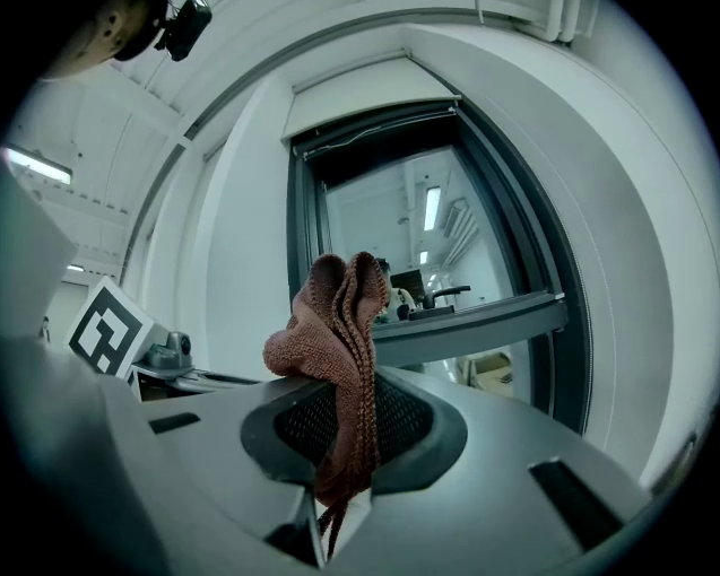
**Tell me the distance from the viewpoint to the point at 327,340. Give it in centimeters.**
About 9.0 cm.

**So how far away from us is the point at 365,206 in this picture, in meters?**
Around 2.540 m.

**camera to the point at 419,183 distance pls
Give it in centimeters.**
Around 216.3 cm.

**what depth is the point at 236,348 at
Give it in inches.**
It's 10.5 in away.

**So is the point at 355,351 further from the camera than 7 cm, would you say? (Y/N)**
Y

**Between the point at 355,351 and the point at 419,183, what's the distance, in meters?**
Approximately 2.726 m.

